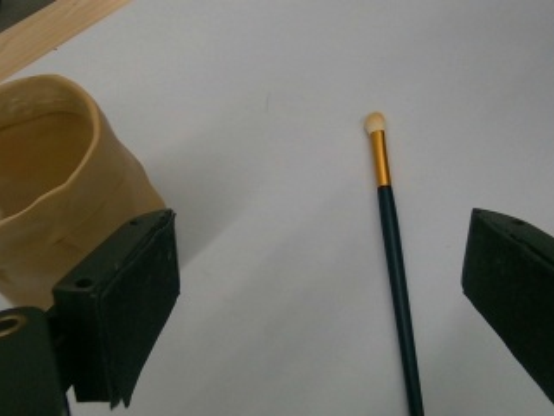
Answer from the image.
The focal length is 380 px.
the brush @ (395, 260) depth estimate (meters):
0.173
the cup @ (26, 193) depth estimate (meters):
0.178
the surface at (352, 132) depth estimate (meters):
0.215
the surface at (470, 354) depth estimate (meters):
0.155
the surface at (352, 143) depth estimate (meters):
0.211
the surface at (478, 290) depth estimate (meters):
0.092
